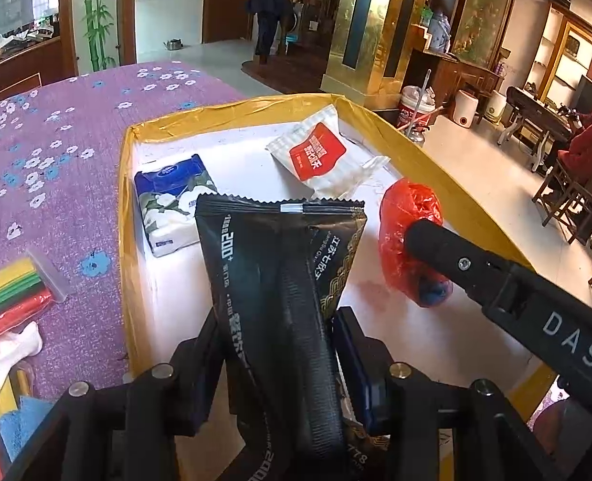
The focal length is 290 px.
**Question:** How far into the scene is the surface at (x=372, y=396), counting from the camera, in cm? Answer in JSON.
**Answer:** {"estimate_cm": 7.1}

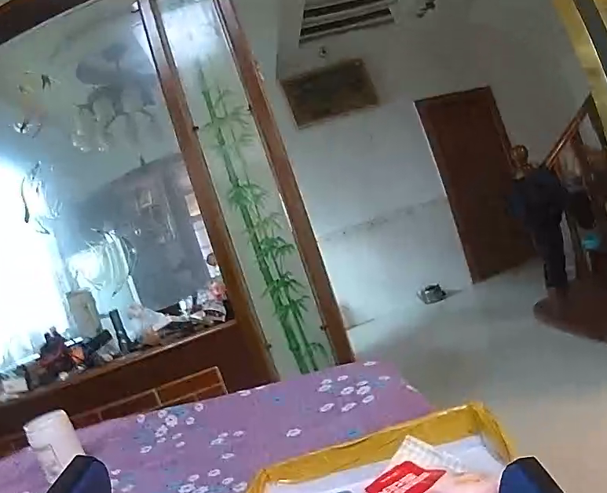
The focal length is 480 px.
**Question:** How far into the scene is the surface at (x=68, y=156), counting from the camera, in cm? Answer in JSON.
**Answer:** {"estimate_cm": 159.7}

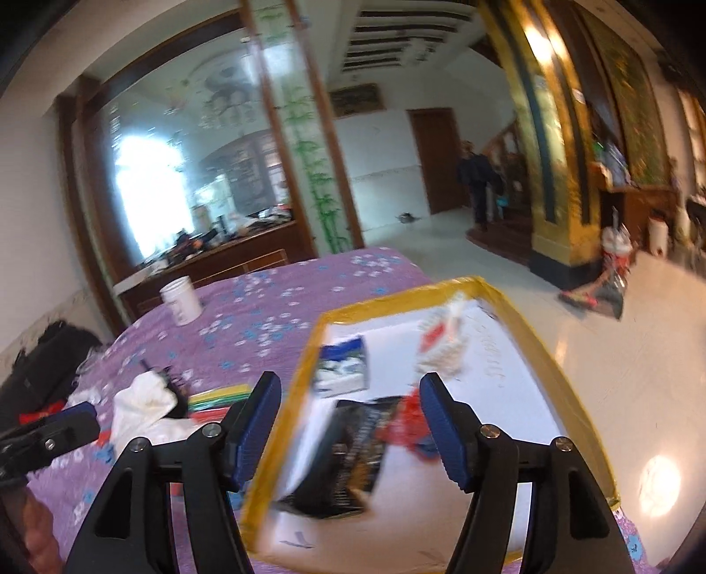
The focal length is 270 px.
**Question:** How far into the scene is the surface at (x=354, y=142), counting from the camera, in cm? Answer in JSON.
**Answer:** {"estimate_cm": 406.9}

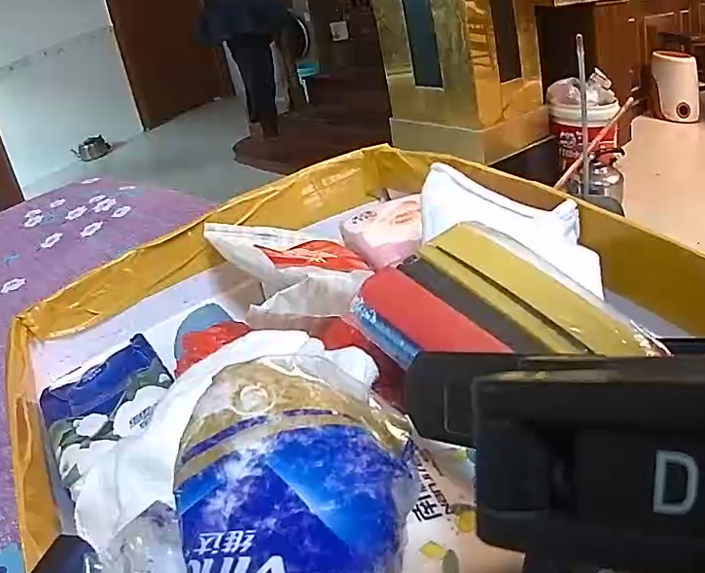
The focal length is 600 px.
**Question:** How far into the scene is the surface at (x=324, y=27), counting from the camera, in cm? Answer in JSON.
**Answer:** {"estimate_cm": 351.5}

